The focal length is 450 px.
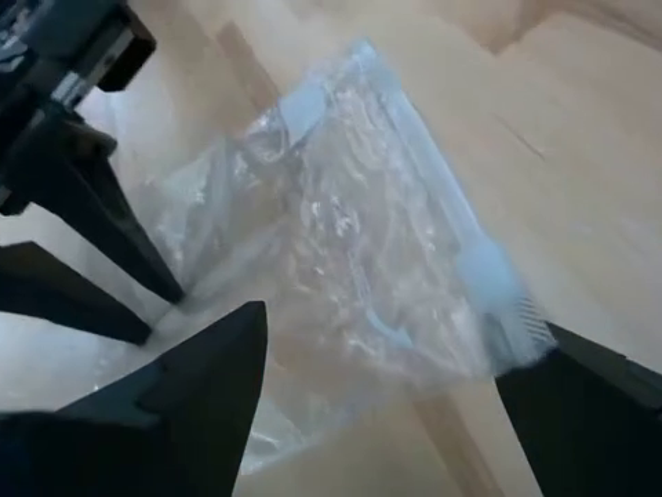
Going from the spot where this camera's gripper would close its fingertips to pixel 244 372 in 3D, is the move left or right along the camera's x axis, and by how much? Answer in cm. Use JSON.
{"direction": "left", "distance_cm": 2.9}

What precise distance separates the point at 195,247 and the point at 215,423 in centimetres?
13.8

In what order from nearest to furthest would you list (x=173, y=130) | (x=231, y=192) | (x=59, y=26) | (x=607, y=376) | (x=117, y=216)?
(x=607, y=376) < (x=59, y=26) < (x=117, y=216) < (x=231, y=192) < (x=173, y=130)

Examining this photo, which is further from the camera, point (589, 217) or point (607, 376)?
point (589, 217)

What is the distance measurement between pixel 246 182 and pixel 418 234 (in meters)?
0.090

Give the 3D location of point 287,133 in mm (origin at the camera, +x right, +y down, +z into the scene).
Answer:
(-19, -51, 196)

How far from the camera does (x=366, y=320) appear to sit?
142 millimetres

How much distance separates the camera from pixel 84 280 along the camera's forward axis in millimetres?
188

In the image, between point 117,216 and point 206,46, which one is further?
point 206,46

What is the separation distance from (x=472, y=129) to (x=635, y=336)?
7.9 centimetres

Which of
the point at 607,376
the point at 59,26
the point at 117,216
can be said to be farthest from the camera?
the point at 117,216

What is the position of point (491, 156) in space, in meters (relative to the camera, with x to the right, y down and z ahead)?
(0.051, -0.029, 0.140)

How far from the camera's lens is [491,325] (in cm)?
12.1

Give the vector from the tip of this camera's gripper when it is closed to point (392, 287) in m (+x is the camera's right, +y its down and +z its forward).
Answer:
(0.007, -0.005, 0.032)

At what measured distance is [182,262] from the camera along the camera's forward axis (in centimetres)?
20.1

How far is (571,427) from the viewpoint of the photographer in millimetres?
77

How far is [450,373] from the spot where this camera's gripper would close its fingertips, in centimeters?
3.0

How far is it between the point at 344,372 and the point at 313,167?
0.082m

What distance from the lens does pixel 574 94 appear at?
132 mm

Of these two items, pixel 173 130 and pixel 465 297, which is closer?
pixel 465 297

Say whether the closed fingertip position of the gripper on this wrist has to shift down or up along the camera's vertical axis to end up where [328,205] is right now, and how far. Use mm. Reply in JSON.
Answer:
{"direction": "up", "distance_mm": 34}

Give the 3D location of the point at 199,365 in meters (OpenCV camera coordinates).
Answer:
(-0.021, 0.018, 0.071)

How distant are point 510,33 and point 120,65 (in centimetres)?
16.3

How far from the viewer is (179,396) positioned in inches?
2.41

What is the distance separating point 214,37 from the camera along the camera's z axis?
264 mm

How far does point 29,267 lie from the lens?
0.567 feet

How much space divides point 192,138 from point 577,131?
0.600 feet
